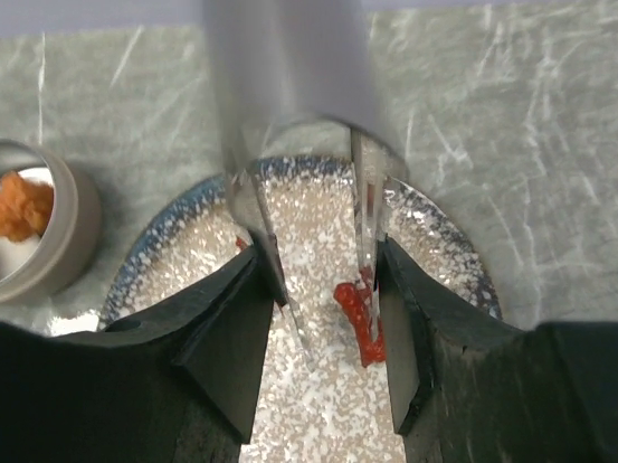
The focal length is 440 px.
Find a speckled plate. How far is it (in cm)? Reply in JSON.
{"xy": [334, 418], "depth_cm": 28.3}
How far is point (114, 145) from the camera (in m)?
0.36
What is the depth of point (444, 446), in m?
0.07
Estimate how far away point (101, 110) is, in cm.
37.2
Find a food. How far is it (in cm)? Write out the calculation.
Pixel: (16, 214)
Opposite edges: (6, 238), (27, 181)
Apparent span = sqrt((27 - 6)^2 + (238 - 181)^2) = 61 px
Actual span ≈ 3.8 cm
Depth = focal length * actual span / apparent span = 440 * 3.8 / 61 = 27.4 cm
